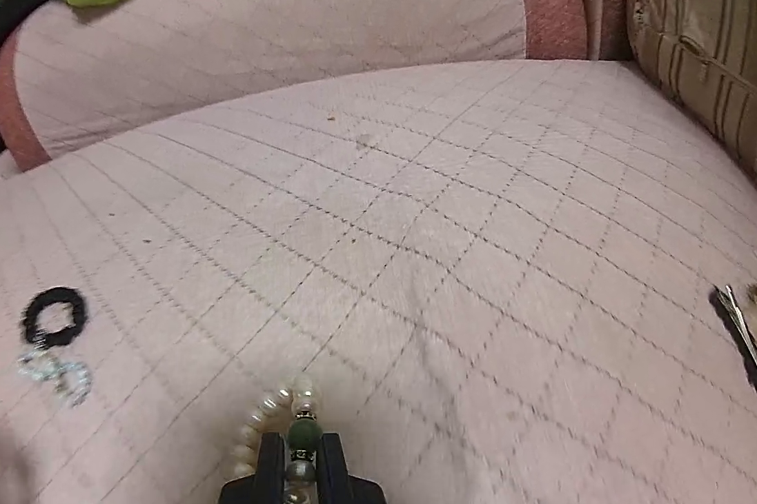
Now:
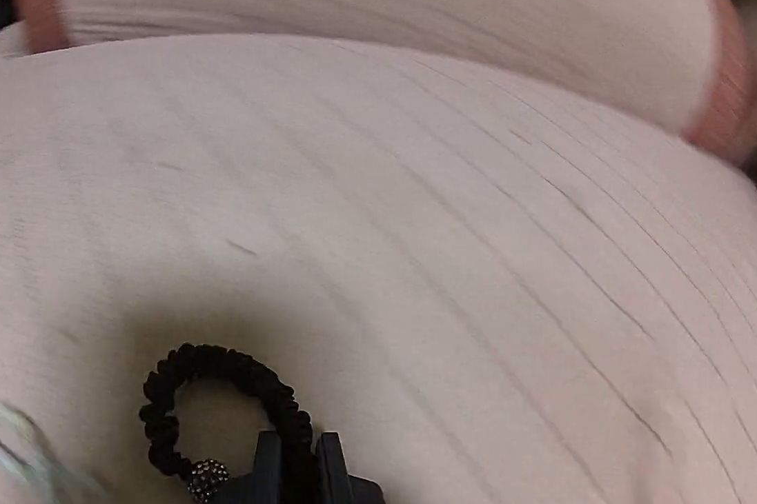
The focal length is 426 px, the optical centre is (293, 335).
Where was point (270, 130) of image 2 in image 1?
[166, 178]
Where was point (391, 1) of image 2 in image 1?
[245, 60]
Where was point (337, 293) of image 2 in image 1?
[196, 246]
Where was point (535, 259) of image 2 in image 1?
[324, 187]
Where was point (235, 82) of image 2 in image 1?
[149, 156]
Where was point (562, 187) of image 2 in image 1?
[357, 138]
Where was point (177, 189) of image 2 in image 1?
[117, 225]
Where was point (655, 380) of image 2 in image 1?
[430, 224]
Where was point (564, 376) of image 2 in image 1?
[339, 242]
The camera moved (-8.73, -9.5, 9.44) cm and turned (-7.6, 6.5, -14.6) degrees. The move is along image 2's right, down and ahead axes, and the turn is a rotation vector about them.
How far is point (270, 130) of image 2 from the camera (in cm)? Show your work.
In image 1: (166, 178)
Lens distortion: too large to triangulate
Estimated depth: about 20.0 cm
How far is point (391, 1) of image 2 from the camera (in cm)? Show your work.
In image 1: (245, 60)
Lens distortion: too large to triangulate
Estimated depth: about 25.1 cm
